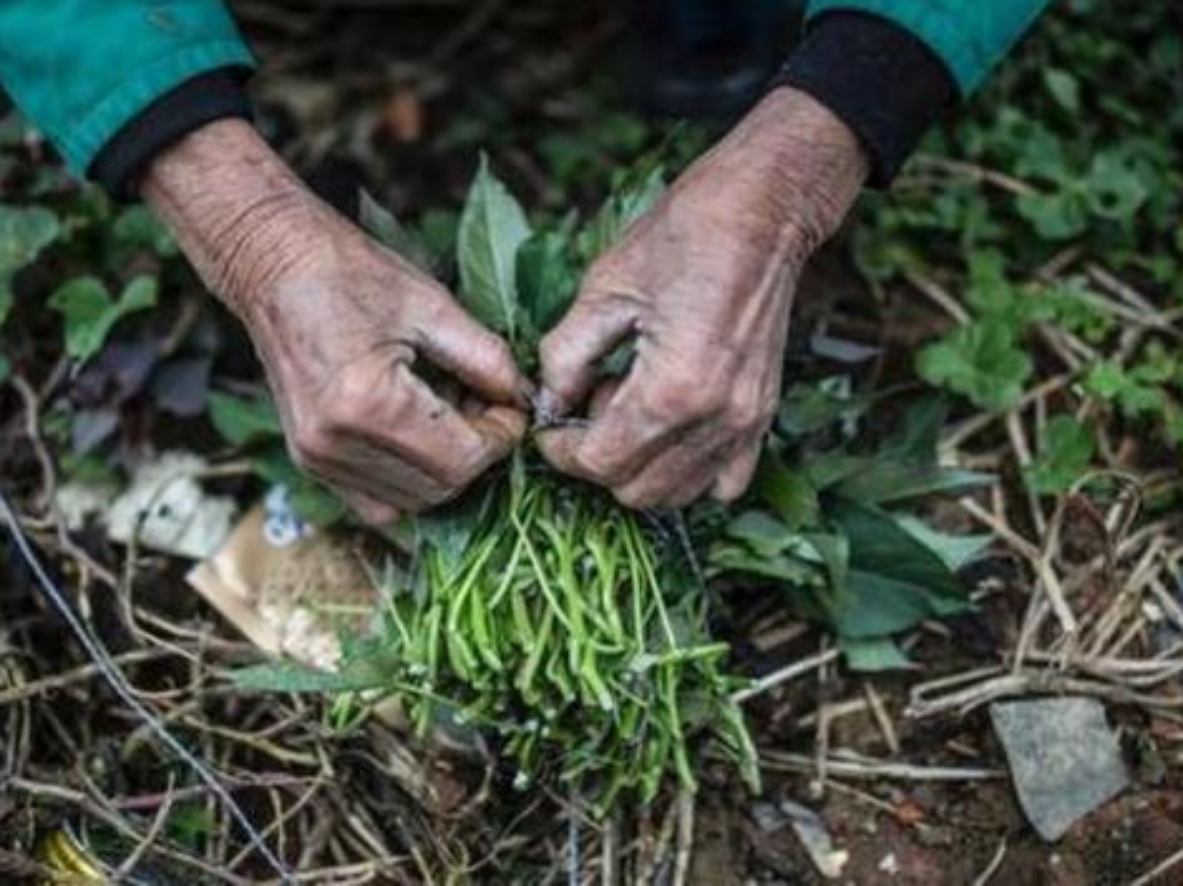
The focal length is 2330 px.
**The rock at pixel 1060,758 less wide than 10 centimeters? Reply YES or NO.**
YES

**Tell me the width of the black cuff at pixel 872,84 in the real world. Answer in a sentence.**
I'd say 6.5 centimeters.

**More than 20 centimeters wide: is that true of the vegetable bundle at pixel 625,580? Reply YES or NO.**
YES

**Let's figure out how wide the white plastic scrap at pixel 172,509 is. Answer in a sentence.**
It's about 5.9 centimeters across.

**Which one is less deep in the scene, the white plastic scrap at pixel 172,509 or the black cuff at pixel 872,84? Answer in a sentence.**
The black cuff sits closer.

